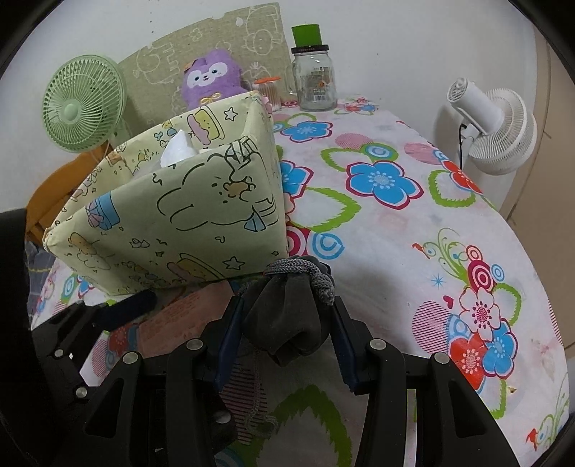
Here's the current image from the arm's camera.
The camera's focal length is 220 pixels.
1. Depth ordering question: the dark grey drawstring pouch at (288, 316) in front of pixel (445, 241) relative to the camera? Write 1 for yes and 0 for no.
1
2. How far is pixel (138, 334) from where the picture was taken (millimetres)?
around 139 millimetres
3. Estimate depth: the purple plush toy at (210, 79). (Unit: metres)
around 0.331 metres
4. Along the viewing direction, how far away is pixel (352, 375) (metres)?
around 0.067 metres
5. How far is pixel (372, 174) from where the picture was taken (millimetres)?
around 215 millimetres
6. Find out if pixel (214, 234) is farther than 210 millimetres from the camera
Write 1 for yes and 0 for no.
0
